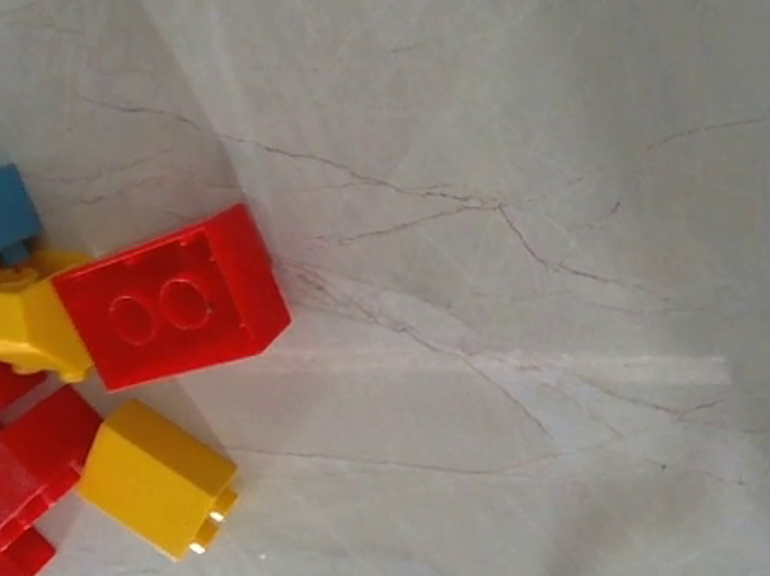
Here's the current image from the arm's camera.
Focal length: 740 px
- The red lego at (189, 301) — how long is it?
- About 5.1 cm.
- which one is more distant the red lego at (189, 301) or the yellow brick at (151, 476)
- The yellow brick.
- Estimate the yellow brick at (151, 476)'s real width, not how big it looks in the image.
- About 4.2 cm.
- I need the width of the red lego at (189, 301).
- About 3.1 cm.
